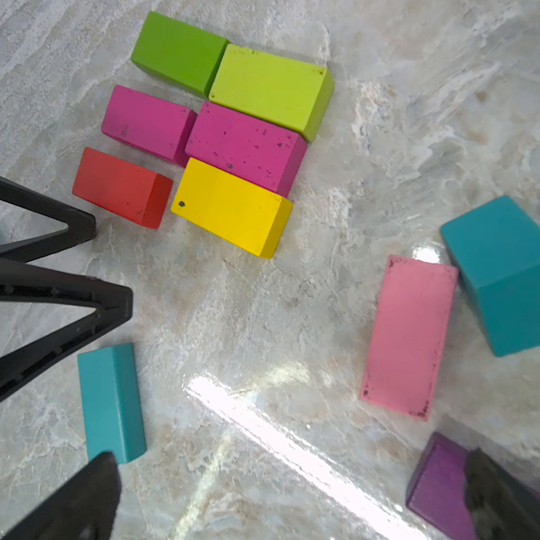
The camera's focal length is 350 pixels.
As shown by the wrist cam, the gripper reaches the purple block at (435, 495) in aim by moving down.
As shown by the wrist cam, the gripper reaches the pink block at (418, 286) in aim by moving up.
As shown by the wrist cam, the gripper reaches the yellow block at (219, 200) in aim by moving up.
